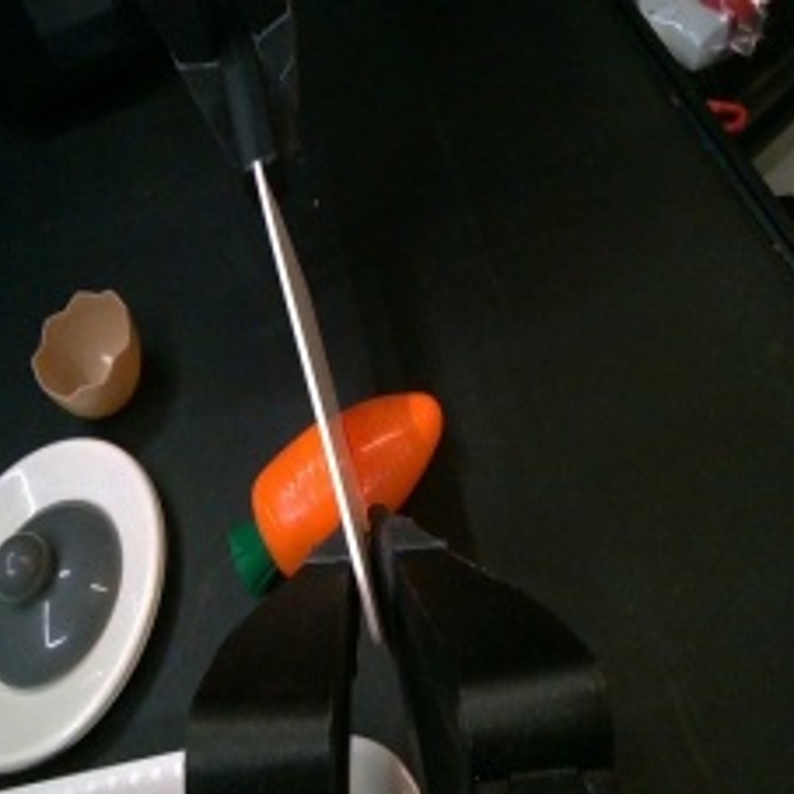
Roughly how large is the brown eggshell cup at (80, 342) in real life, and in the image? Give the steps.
True span: about 4.8 cm
Edge pixels: (52, 314), (131, 393)
Apparent span = sqrt((131 - 52)^2 + (393 - 314)^2) = 112 px
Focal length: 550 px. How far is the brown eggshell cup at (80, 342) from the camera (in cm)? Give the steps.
Distance = focal length * true span / apparent span = 550 * 4.8 / 112 = 23.6 cm
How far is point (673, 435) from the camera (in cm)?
20.5
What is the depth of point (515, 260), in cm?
25.0
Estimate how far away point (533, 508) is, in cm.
20.3
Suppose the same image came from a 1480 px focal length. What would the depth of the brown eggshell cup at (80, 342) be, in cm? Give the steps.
Distance = focal length * true span / apparent span = 1480 * 4.8 / 112 = 63.4 cm
